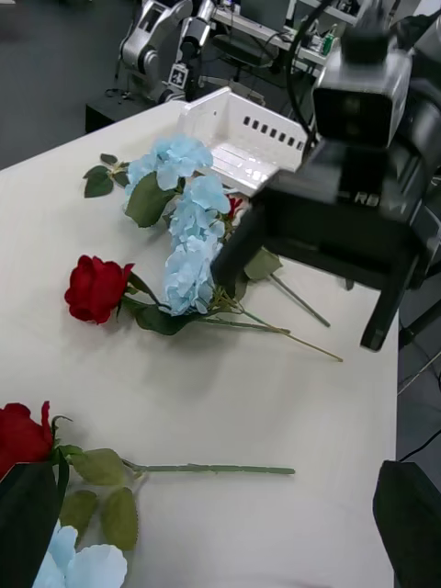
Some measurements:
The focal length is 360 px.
If the red flower at pixel 94,288 and the blue flower at pixel 187,280 were accidentally swapped, on which side of the red flower at pixel 94,288 would the blue flower at pixel 187,280 then be, right or left?
Answer: left
A hand sweeping in sideways from the left side of the frame would come level with which one first, the blue flower at pixel 187,280 or the red flower at pixel 94,288?
Answer: the red flower
